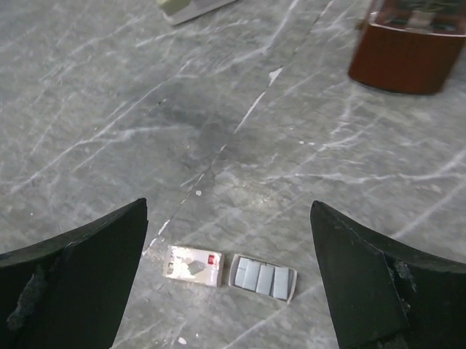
Query: Which way should the end effector shift to line up with the brown wooden metronome, left or right?
Result: Right
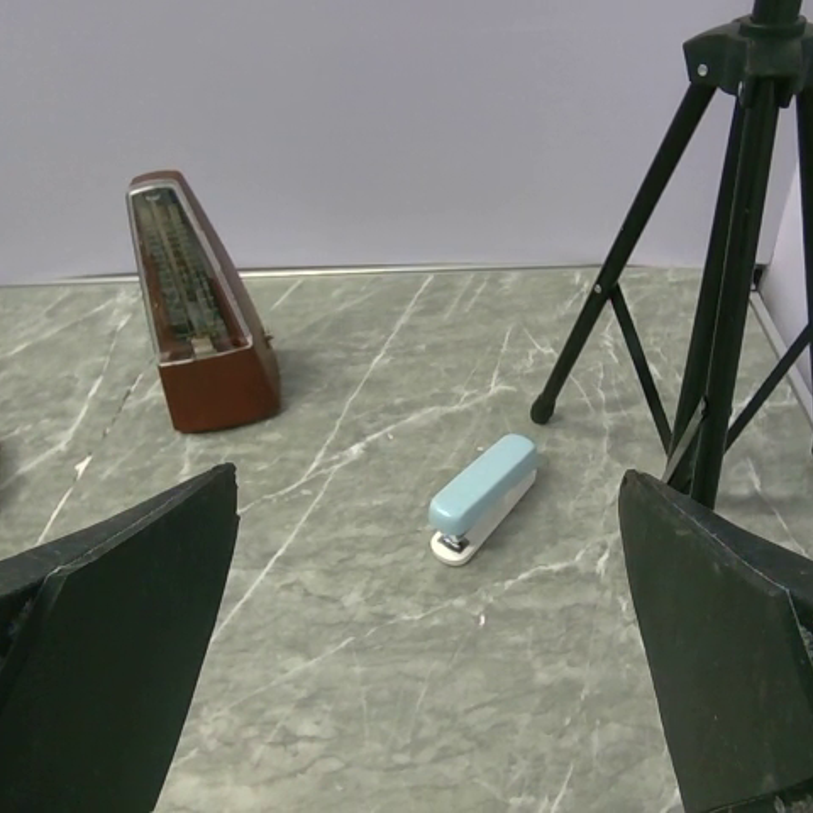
Query: Which way should the end effector shift to line up with the light blue stapler at (488, 490), left or right?
Result: Right
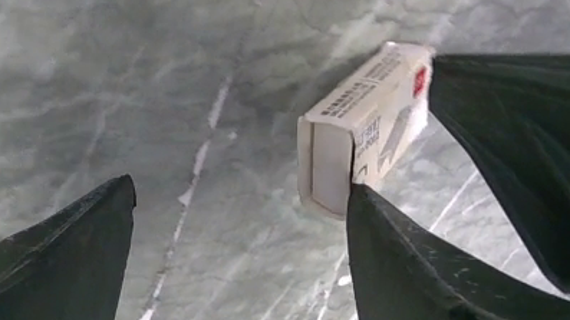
Query: Which way should the end effector shift to line up with the box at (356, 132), left or right?
Result: Right
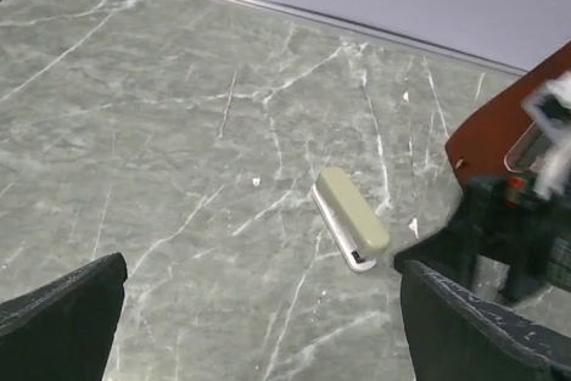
Query: Which way should the end effector shift to line up with the brown wooden metronome, left or right?
Result: Right
